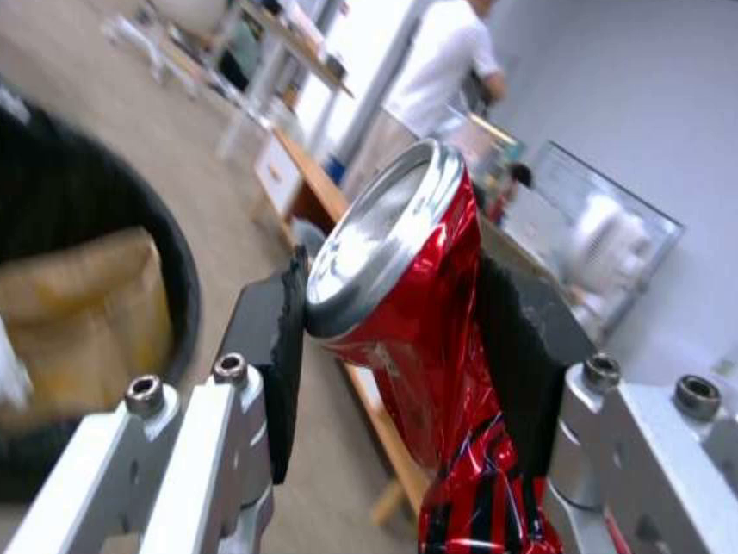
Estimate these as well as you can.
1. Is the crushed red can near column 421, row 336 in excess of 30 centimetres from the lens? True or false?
False.
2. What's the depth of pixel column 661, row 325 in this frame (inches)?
137.3 inches.
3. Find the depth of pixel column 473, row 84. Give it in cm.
241.0 centimetres.
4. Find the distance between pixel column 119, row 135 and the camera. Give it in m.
1.779 metres.
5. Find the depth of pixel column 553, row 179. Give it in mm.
4396 millimetres.
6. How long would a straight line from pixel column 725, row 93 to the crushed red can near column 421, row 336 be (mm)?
4640 millimetres.
